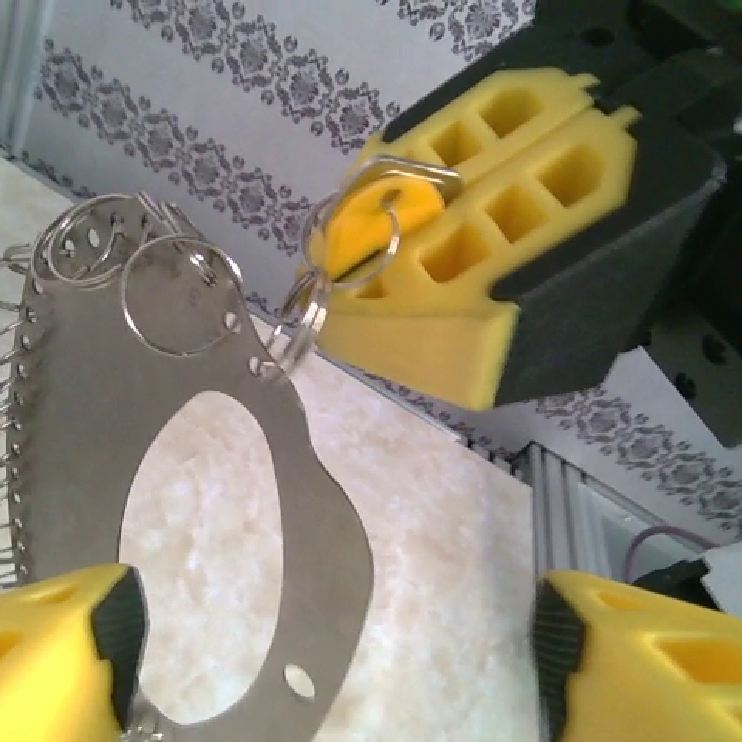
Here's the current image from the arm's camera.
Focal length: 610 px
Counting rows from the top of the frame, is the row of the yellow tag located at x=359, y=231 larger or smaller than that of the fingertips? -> Smaller
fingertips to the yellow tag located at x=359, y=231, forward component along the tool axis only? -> 36 mm
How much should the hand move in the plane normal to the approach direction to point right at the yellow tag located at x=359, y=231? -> 3 mm right and 48 mm up
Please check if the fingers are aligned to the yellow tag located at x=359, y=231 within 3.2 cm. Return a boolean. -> False
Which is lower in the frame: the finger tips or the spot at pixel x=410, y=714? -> The spot at pixel x=410, y=714
